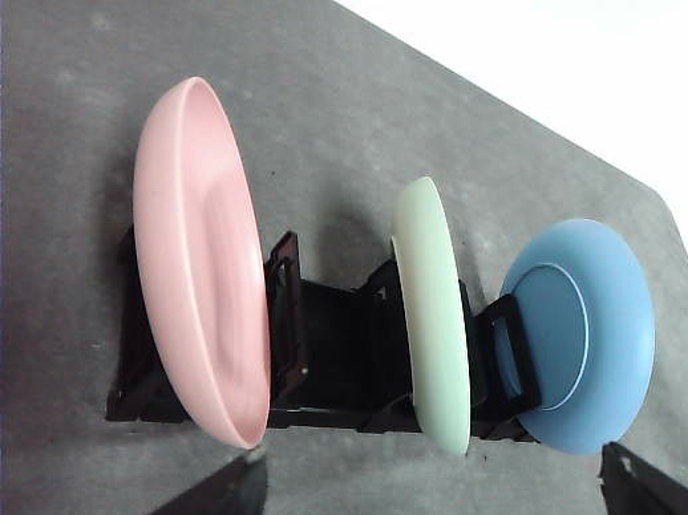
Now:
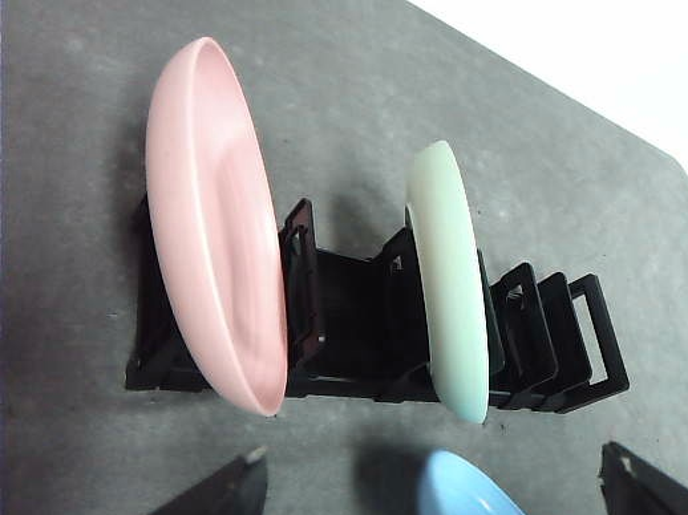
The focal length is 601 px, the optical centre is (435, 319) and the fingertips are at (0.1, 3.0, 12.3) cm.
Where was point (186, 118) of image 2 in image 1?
[175, 158]
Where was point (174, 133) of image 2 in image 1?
[163, 172]
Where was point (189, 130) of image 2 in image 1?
[177, 169]
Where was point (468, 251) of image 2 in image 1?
[450, 282]
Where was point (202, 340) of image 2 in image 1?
[182, 369]
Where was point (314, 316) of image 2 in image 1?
[297, 347]
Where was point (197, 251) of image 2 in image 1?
[180, 283]
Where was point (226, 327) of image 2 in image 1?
[207, 356]
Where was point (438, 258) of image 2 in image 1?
[422, 289]
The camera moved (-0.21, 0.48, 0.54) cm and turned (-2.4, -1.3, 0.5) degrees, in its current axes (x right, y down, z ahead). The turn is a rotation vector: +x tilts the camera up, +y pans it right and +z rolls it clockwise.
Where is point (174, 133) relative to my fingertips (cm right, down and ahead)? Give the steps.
Same point in image 1: (163, 172)
Lens distortion: small
Corrected for the turn = (163, 172) rotated by (2.4, 1.3, -0.5) degrees = (175, 149)
Disparity in y = 149 − 133 = 16 px
Pixels from centre = 149 − 319 = -170 px
Depth = (focal length × move down − pixels from centre × move ahead) ÷ disparity = (601 × 0.48 − (-170) × 0.54) ÷ 16 = (288.48 − (-91.8)) ÷ 16 = 380.28 ÷ 16 = 23.8 cm
Right of the camera ≈ -10.2 cm
Down from the camera ≈ -7.3 cm
From the fingertips = (right, down, depth) − fingertips = (-10.2, -7.3, 23.8) − (0.1, 3.0, 12.3) = (-10.3, -10.3, 11.5) cm
Would closing now pinch that exact spot? no
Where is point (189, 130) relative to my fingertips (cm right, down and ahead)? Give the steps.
Same point in image 1: (177, 169)
Lens distortion: small
Corrected for the turn = (177, 169) rotated by (2.4, 1.3, -0.5) degrees = (189, 146)
Disparity in y = 146 − 130 = 16 px
Pixels from centre = 146 − 319 = -173 px
Depth = (focal length × move down − pixels from centre × move ahead) ÷ disparity = (601 × 0.48 − (-173) × 0.54) ÷ 16 = (288.48 − (-93.42)) ÷ 16 = 381.9 ÷ 16 = 23.9 cm
Right of the camera = (x − centre x) × depth ÷ focal length = (189 − 435) × 23.9 ÷ 601 = -9.8 cm
Down from the camera = (y − centre y) × depth ÷ focal length = (130 − 319) × 23.9 ÷ 601 = -7.5 cm
From the fingertips = (right, down, depth) − fingertips = (-9.8, -7.5, 23.9) − (0.1, 3.0, 12.3) = (-9.9, -10.5, 11.6) cm
Would closing now pinch that exact spot? no
